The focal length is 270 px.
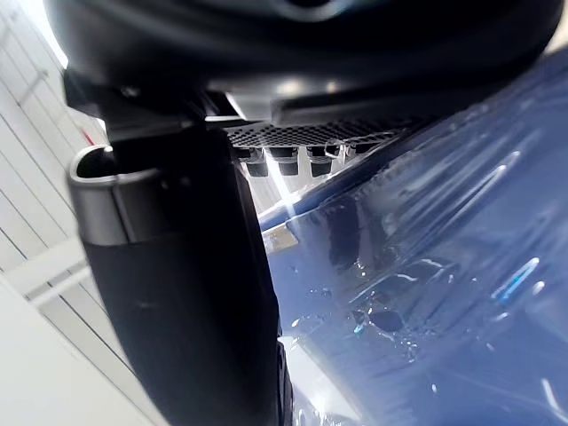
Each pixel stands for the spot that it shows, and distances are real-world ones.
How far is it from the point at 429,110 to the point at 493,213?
0.068 metres

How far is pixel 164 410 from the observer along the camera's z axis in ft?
0.212

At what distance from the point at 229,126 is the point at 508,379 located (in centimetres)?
17.1

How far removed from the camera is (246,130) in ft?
0.225

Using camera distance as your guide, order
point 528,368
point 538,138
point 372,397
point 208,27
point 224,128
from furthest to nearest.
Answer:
point 372,397 → point 528,368 → point 538,138 → point 224,128 → point 208,27

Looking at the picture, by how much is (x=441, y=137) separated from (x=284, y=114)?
7.5cm

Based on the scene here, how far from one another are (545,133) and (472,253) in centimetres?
5.0

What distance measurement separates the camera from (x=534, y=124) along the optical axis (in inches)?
3.37

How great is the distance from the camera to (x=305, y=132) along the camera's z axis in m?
0.076

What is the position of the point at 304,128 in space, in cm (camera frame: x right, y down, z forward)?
(0.4, -2.3, 7.0)

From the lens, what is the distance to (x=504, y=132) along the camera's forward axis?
9.0 centimetres

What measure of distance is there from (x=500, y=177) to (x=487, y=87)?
59mm

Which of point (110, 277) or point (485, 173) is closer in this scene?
point (110, 277)

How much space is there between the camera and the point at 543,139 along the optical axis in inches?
3.44

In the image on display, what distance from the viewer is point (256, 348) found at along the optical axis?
0.068 m

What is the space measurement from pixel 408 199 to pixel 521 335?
86 millimetres

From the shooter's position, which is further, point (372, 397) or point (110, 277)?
point (372, 397)

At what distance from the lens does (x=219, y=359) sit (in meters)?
0.061

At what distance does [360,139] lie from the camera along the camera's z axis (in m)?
0.082

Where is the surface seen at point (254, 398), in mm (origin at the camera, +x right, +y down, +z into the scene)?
(-9, 47, 69)

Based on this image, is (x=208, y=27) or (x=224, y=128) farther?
(x=224, y=128)

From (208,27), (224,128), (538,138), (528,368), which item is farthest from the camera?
(528,368)

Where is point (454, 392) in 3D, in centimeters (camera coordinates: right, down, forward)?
(8.6, 9.2, 13.9)
